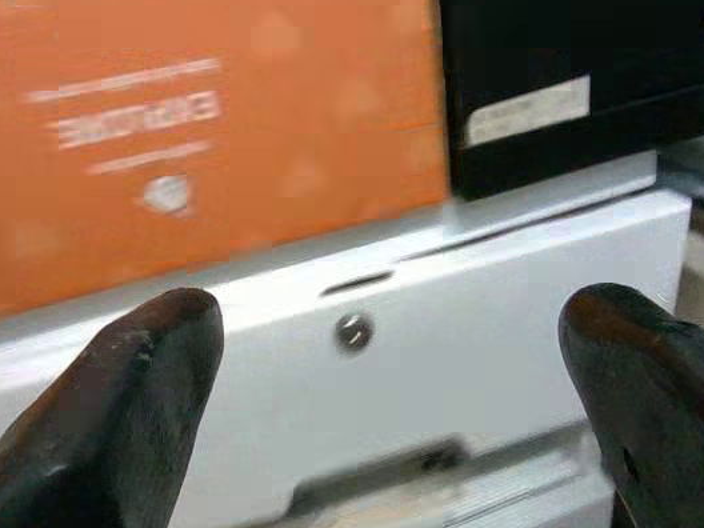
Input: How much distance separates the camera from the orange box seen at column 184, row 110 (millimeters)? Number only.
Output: 250
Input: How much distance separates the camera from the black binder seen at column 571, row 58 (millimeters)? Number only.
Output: 270
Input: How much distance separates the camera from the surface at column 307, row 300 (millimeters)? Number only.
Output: 295
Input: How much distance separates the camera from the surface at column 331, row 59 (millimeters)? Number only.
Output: 255
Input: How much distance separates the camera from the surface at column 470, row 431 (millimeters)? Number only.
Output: 353
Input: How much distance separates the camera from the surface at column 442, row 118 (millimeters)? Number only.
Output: 278
